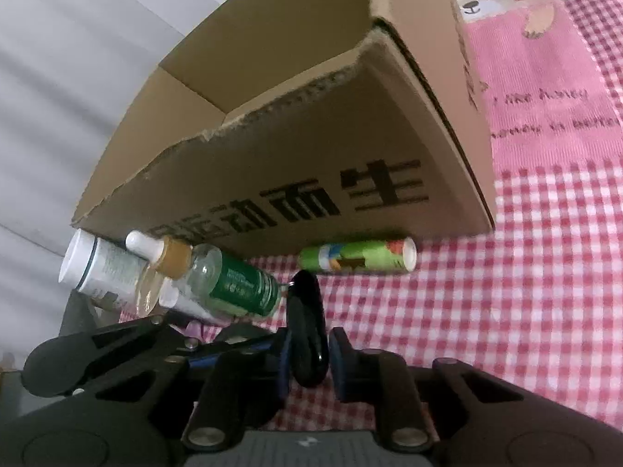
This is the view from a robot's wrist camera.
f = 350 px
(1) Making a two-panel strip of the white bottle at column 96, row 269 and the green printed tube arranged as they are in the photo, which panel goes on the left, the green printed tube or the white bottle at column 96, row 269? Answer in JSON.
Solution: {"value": "the white bottle"}
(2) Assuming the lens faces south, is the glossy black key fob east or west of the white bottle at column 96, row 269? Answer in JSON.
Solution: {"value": "west"}
